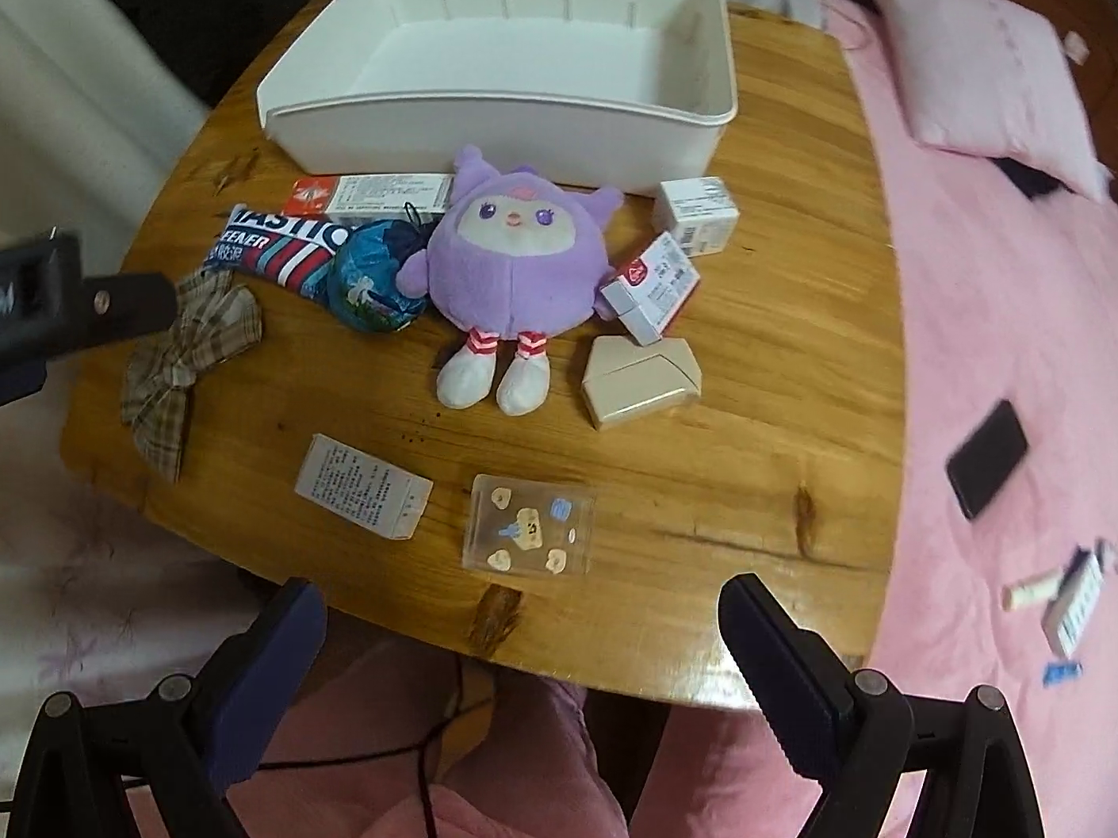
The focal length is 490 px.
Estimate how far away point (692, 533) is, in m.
0.249
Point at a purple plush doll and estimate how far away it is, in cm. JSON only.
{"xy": [510, 270], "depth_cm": 21.9}
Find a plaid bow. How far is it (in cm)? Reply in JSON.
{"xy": [189, 350], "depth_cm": 27.2}
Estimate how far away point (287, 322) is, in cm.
29.7
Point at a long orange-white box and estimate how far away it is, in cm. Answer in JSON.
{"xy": [367, 193], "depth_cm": 27.5}
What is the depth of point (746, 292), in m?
0.273
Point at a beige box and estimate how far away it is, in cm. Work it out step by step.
Location: (641, 373)
Endpoints: (627, 338), (651, 413)
Apparent size = √((651 − 627)² + (413 − 338)²) = 79 px
Physical size ≈ 4.3 cm
Distance from the camera = focal length × physical size / apparent size = 490 × 4.3 / 79 = 26.7 cm
